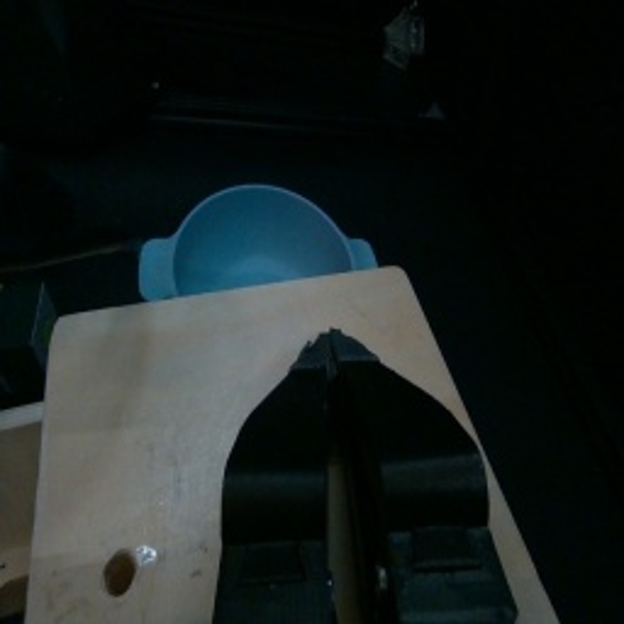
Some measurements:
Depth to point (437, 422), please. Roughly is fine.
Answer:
About 8 cm.
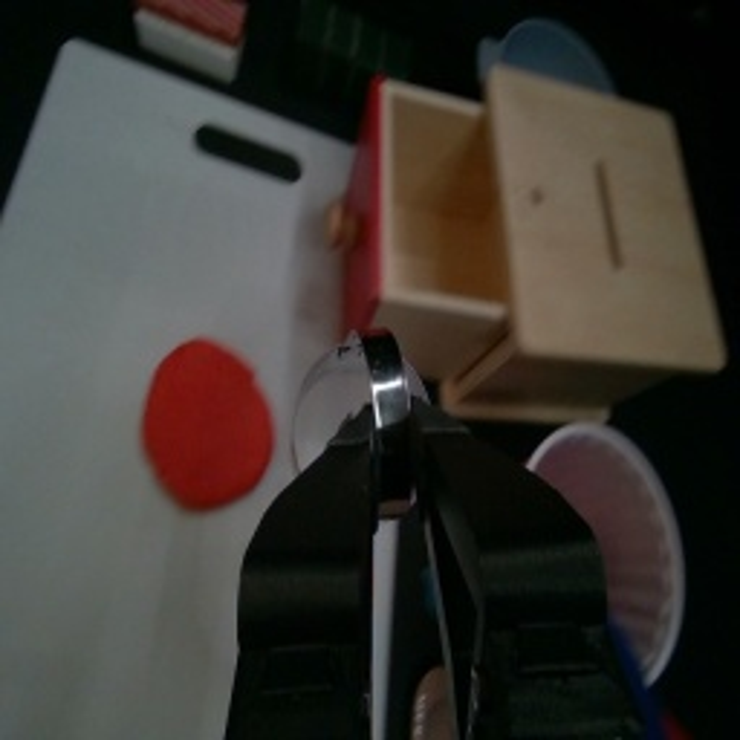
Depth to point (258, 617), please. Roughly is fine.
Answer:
About 7 cm.
